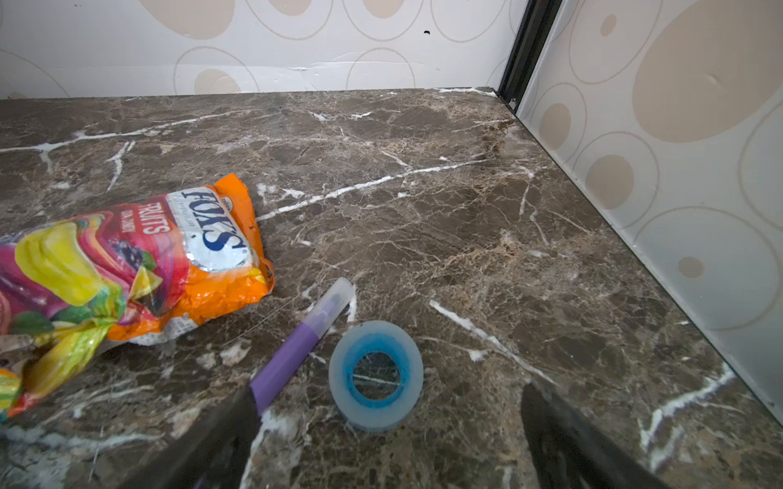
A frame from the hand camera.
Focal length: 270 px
how far forward must the claw go to be level with the blue tape roll @ [376, 375]
a) 46 millimetres
b) 100 millimetres
c) 21 millimetres
Answer:
a)
How far back from the lens is the purple stick @ [292, 355]?
a) 53 millimetres
b) 89 millimetres
c) 150 millimetres
Answer:
c)
from the fingertips, is the fruit packet @ [127, 261] under 70 millimetres away
a) No
b) Yes
Answer:
a)
How far left or right of the fingertips is the blue tape roll @ [376, 375] in mm? Roughly is fine.
Answer:
9 millimetres to the left
